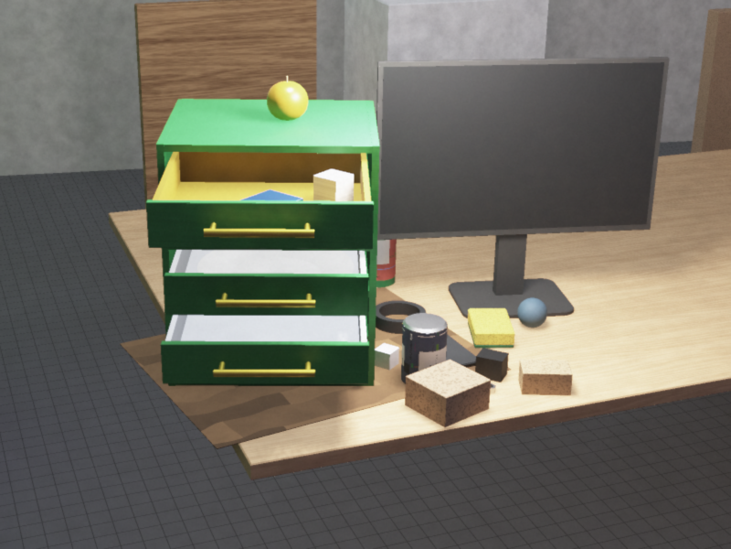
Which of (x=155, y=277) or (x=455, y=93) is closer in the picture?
(x=455, y=93)

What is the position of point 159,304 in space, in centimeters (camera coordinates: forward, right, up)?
(229.4, -39.7, -5.7)

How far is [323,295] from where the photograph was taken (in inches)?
71.22

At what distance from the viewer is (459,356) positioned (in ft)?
6.812

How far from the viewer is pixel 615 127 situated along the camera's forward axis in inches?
87.65

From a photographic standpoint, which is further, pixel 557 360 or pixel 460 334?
pixel 460 334

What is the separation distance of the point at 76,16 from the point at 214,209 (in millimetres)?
3843

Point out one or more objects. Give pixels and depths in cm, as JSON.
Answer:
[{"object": "block", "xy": [333, 186], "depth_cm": 178.0}]

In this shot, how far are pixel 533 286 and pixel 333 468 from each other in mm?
945

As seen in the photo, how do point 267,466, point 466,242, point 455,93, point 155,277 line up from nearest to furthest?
point 267,466 < point 455,93 < point 155,277 < point 466,242

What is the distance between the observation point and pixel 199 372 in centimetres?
177.3

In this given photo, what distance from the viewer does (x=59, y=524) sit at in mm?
2824

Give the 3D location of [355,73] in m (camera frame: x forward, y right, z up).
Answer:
(4.053, -0.033, 0.682)

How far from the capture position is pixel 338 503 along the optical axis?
9.604 ft

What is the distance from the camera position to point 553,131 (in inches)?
87.01

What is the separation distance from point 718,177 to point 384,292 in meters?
1.198

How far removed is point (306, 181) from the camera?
1905 millimetres

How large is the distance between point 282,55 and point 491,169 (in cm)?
195.7
